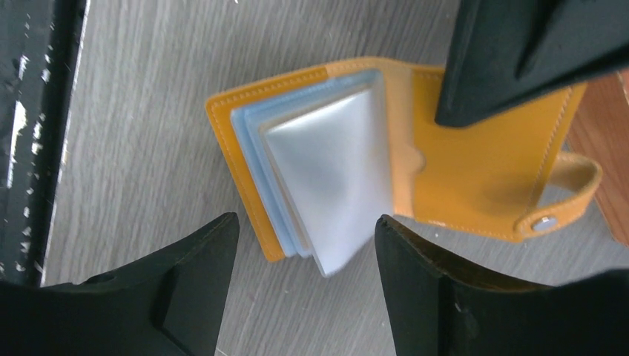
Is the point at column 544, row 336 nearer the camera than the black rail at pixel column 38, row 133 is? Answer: yes
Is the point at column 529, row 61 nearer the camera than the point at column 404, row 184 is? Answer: yes
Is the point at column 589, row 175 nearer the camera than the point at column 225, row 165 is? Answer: yes
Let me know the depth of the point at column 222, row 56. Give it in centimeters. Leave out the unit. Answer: 15.5
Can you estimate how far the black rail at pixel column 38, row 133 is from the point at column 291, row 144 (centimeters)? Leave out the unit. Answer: 11.7
